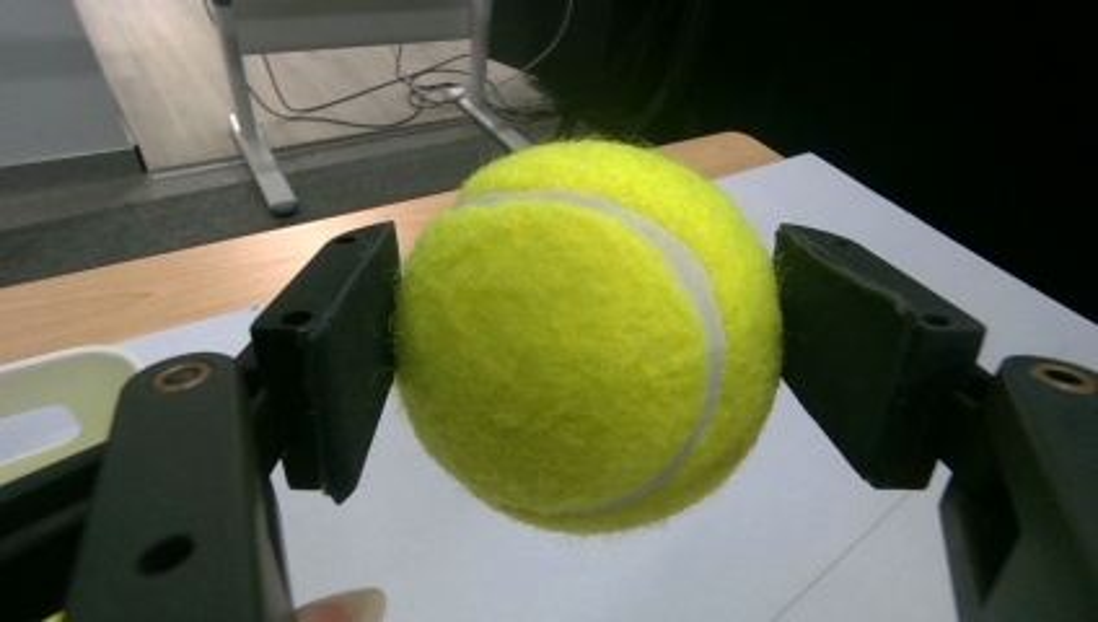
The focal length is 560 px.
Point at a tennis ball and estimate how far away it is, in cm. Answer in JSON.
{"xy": [589, 317], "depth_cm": 8.3}
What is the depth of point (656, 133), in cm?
168.6
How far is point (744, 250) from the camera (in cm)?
9.4
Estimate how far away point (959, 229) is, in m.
1.048
